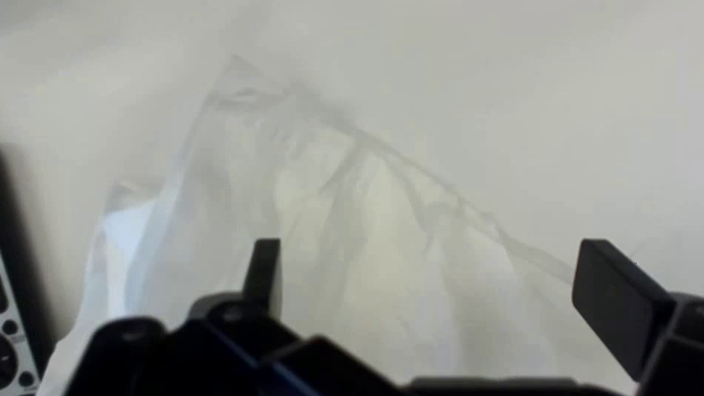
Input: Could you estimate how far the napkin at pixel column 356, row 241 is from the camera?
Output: Maybe 0.237 metres.
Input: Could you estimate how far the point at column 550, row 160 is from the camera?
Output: Maybe 0.235 metres.
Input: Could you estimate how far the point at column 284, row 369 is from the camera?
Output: Maybe 0.090 metres.
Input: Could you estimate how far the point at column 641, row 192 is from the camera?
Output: Maybe 0.235 metres.
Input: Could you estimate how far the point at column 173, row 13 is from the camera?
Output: Maybe 0.236 metres.
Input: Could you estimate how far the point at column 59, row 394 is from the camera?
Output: Maybe 0.242 metres.
